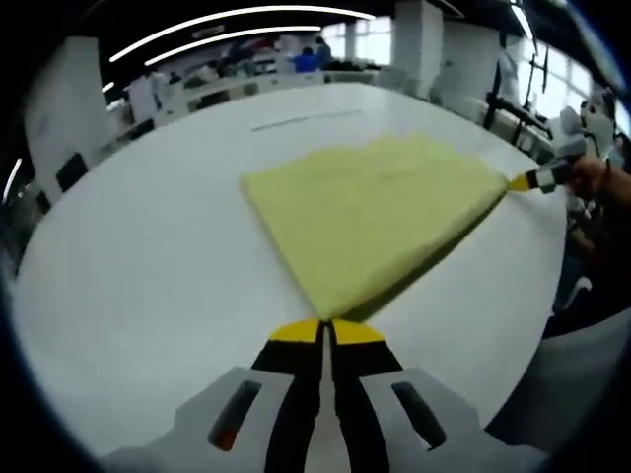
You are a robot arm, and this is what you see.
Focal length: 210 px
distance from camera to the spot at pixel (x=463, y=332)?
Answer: 11.8 cm
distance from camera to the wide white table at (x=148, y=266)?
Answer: 16.3 cm
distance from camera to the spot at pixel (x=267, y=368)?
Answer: 6.5 cm
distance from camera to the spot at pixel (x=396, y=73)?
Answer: 189.3 cm
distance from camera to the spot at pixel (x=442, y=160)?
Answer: 29.0 cm
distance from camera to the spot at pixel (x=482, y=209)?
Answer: 21.1 cm
